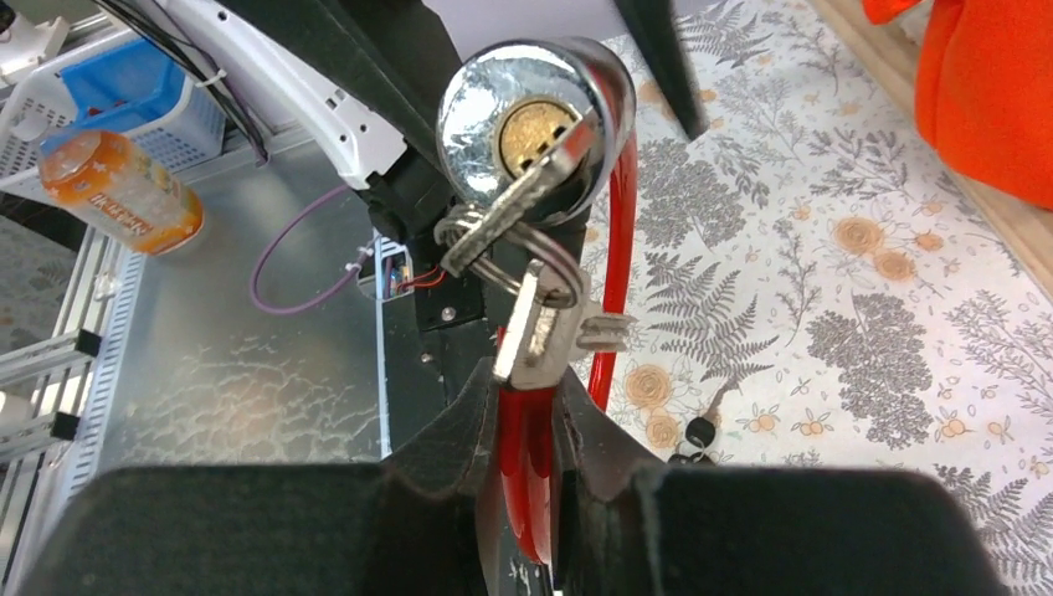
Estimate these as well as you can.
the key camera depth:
9.5 centimeters
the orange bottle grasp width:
10.9 centimeters
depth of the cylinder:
9.7 centimeters
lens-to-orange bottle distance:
60.9 centimeters
